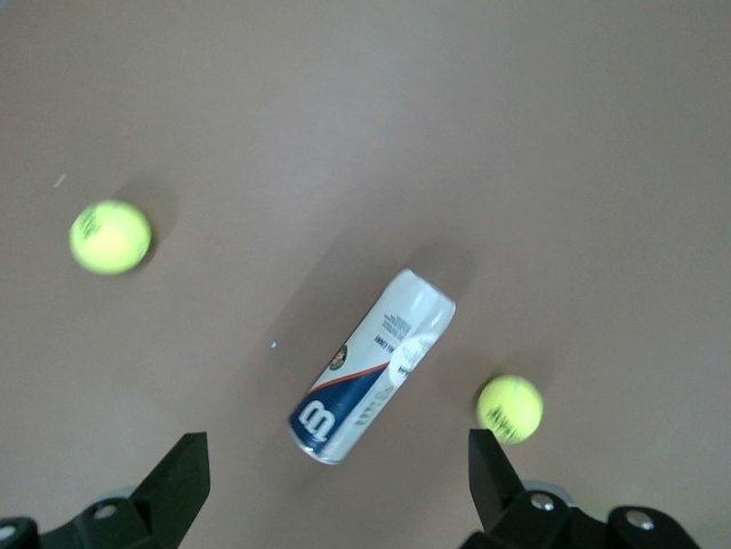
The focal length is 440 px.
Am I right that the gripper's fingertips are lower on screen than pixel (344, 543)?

No.

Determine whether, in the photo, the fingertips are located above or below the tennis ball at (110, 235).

In the photo, the fingertips are below the tennis ball at (110, 235).

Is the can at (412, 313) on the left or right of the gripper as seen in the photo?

That's right.

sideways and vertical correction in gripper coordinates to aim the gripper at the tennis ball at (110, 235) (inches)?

Shift 9.2 in to the left and 2.7 in up.

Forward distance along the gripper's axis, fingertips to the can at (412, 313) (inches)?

Still 10.9 in.

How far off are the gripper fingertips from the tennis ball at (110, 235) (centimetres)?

Close to 36.0 cm.

